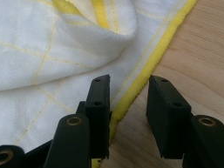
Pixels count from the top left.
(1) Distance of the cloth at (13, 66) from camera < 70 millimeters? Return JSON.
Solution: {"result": false}
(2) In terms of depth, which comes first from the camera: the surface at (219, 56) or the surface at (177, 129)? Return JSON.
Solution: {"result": "surface at (177, 129)"}
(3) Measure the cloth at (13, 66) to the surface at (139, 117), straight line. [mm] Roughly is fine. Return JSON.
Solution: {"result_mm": 74}
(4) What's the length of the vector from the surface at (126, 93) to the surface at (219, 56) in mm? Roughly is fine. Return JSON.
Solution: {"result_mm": 69}
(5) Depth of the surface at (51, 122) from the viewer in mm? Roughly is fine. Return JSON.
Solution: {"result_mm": 101}
